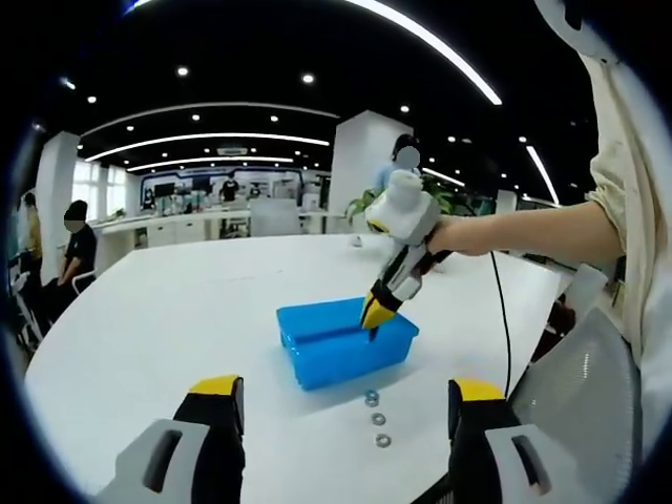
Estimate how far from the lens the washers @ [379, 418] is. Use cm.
The camera is separated from the washers @ [379, 418] by 19.8 cm.
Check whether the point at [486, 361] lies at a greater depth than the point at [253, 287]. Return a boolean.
False
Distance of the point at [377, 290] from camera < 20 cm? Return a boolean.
False
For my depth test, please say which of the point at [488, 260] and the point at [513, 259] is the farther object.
Comparing the point at [488, 260] with the point at [513, 259], the object at greater depth is the point at [513, 259].
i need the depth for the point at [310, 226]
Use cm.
From the lens, the point at [310, 226] is about 385.3 cm away.
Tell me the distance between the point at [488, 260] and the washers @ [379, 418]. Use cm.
Measured in 3D, the distance from the point at [488, 260] to the washers @ [379, 418] is 118.7 cm.
